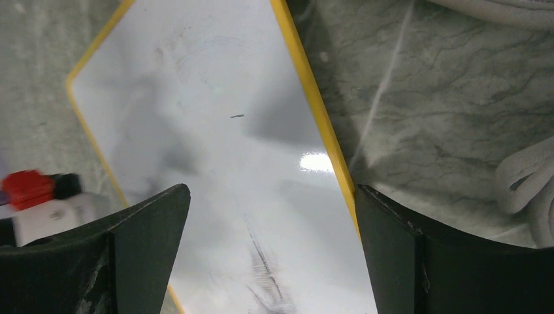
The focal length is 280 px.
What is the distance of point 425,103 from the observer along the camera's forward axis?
132mm

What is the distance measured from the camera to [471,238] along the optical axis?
0.08m

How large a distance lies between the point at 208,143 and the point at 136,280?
128mm

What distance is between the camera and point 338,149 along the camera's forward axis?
0.510 feet

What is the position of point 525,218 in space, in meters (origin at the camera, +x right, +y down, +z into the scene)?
(0.110, 0.029, 0.127)

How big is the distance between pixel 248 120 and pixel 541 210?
0.15 meters

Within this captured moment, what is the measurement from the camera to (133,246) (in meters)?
0.09

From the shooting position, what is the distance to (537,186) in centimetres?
11.9

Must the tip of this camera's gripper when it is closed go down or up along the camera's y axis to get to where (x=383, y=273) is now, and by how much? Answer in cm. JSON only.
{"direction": "down", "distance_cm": 2.6}

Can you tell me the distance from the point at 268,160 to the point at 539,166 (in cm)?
13.5

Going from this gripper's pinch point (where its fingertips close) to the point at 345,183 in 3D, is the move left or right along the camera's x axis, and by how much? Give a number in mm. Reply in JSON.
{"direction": "right", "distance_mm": 41}

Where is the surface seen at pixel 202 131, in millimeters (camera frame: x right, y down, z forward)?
(-60, -18, 212)

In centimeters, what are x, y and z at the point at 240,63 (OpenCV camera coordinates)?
(-2.6, -5.6, 17.3)

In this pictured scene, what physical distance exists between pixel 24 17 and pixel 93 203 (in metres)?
0.26

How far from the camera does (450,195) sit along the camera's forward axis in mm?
140

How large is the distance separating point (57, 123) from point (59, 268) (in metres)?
0.38

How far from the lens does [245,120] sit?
0.19m

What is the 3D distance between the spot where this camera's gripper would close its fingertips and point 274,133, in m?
0.04

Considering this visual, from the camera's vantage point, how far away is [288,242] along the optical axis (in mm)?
202

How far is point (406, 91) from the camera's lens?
0.13 metres

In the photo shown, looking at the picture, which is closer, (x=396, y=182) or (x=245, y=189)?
(x=396, y=182)

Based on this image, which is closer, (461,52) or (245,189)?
(461,52)

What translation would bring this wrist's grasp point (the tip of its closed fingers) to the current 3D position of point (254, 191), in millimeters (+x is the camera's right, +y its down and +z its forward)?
(-14, 7, 54)

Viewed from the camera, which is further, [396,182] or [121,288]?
[396,182]

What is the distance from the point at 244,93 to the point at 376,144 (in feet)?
0.28

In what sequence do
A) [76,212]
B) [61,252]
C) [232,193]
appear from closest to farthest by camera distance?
[61,252]
[76,212]
[232,193]

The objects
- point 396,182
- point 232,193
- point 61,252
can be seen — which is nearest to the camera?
point 61,252
